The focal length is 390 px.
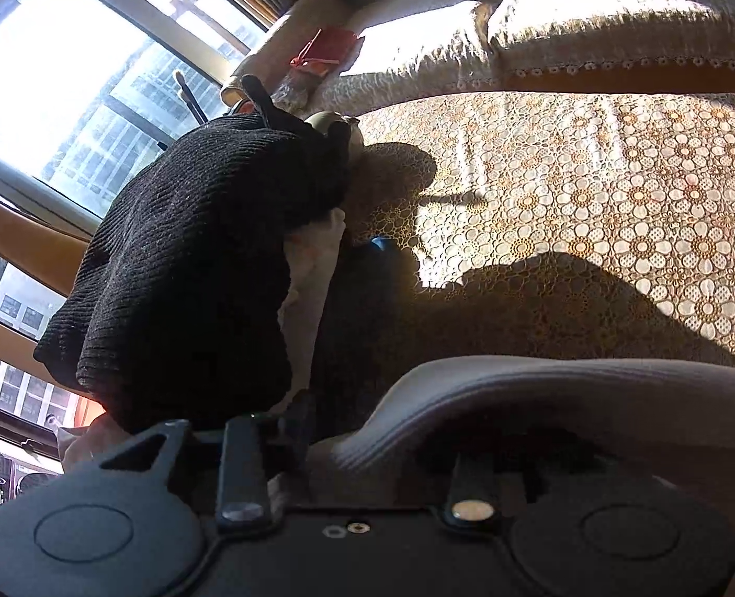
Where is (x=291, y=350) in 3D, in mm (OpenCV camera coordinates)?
(-55, 37, 276)

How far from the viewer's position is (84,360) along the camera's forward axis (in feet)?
0.57

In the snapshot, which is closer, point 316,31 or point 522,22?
point 522,22

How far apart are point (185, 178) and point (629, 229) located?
0.30 meters

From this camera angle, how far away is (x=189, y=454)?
0.07m

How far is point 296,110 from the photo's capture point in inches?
34.97

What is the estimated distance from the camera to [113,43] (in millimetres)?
992

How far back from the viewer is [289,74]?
88.8cm

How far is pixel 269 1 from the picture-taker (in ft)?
3.43

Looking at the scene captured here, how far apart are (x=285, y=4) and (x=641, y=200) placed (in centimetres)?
139.4

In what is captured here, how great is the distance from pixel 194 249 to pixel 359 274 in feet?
0.62

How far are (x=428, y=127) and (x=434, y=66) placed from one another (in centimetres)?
32.5

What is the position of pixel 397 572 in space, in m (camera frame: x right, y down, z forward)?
(0.004, 0.038, 0.044)

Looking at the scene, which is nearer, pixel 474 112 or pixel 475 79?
pixel 474 112

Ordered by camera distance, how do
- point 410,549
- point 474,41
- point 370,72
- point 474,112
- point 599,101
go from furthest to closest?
point 370,72
point 474,41
point 474,112
point 599,101
point 410,549

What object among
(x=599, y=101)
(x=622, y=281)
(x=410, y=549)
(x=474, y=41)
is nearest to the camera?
(x=410, y=549)

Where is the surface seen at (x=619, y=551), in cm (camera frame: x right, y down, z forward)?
(3.9, 3.8, 4.0)

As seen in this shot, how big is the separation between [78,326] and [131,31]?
1.16m

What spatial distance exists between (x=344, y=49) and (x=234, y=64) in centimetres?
48.7

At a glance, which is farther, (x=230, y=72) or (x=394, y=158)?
(x=230, y=72)

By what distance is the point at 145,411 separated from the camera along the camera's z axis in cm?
15.7

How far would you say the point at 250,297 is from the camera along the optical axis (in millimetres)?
183

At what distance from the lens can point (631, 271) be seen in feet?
0.71
